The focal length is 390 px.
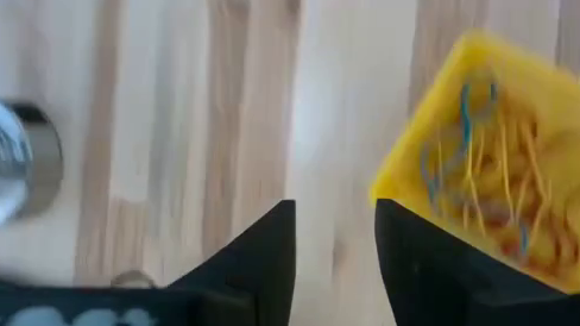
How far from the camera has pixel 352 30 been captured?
0.925 feet

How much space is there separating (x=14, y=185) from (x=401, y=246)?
393mm

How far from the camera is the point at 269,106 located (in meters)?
0.308

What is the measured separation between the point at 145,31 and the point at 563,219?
355 millimetres

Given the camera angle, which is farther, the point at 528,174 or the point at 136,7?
the point at 136,7

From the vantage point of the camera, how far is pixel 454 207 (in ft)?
0.823

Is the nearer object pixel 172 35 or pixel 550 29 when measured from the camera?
pixel 550 29

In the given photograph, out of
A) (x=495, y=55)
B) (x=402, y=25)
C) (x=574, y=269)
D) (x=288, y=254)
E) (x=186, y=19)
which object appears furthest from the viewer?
(x=186, y=19)

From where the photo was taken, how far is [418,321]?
0.078 meters

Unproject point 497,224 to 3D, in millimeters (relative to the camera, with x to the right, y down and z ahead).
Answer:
(133, 39, 242)

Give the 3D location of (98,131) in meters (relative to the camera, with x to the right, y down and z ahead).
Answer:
(-0.182, -0.030, 0.369)

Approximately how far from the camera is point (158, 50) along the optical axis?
342 mm

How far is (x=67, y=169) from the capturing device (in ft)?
1.261

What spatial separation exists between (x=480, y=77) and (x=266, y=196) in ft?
0.588

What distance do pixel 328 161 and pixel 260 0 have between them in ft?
0.459

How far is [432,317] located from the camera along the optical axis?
0.072 m

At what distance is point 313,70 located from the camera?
0.963 feet

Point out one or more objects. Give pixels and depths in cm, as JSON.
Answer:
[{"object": "bin", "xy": [527, 170], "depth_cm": 24.2}]
